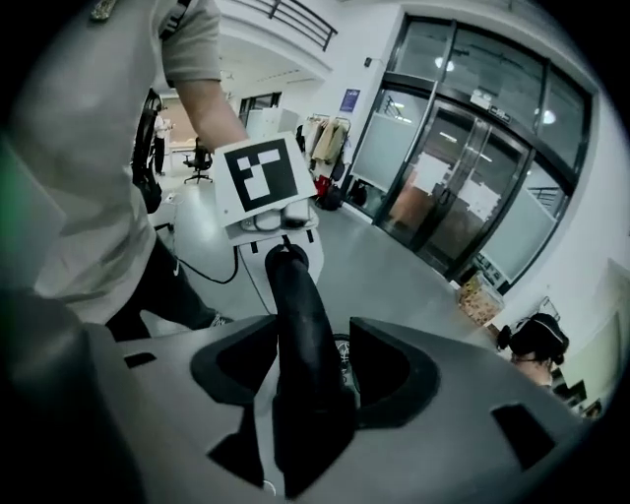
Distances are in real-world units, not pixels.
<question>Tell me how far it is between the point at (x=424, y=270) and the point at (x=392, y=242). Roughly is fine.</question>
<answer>Roughly 0.7 m</answer>
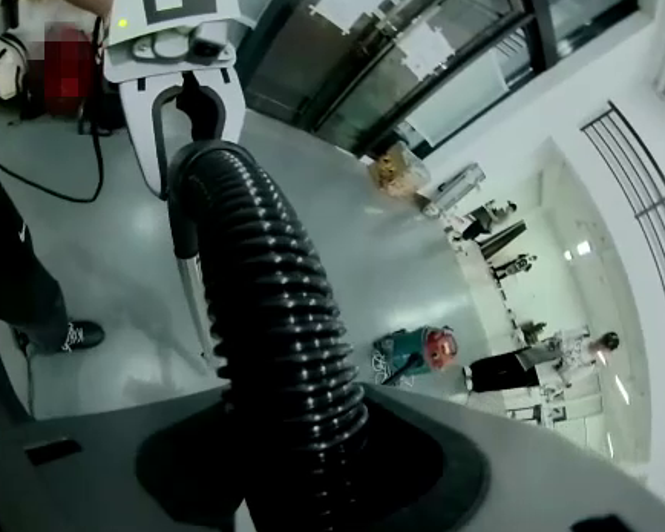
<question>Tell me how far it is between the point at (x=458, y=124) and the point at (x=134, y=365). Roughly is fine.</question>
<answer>Roughly 4.0 m</answer>
